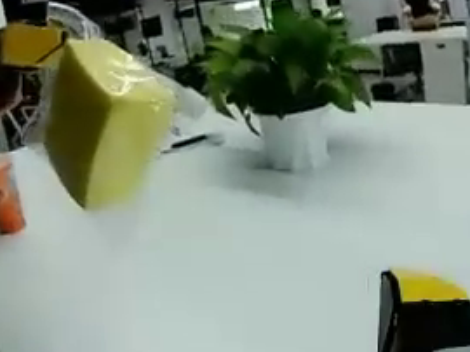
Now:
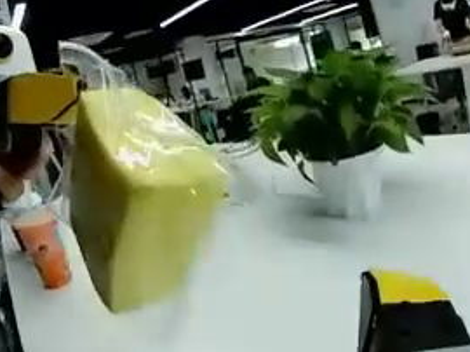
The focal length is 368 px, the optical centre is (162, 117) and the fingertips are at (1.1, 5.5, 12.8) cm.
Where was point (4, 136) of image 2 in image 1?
out of view
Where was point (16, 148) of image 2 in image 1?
out of view
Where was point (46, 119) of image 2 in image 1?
[31, 62]
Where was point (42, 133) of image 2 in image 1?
[19, 77]
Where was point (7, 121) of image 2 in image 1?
out of view
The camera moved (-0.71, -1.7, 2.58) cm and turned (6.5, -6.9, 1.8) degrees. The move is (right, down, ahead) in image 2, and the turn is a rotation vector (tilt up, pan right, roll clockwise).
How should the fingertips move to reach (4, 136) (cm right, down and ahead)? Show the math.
In image 1: out of view, so can't triangulate
Depth by eye: about 22.6 cm
Right of the camera: about -10.4 cm
Down from the camera: about 1.3 cm
Offset = (right, down, depth) - fingertips = (-10.4, 1.3, 22.6) - (1.1, 5.5, 12.8) = (-11.5, -4.2, 9.8) cm
Between the fingers? no
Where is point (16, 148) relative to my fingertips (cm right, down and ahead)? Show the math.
In image 1: out of view, so can't triangulate
Depth by eye: about 25.3 cm
Right of the camera: about -10.7 cm
Down from the camera: about 2.3 cm
Offset = (right, down, depth) - fingertips = (-10.7, 2.3, 25.3) - (1.1, 5.5, 12.8) = (-11.8, -3.2, 12.5) cm
Between the fingers? no
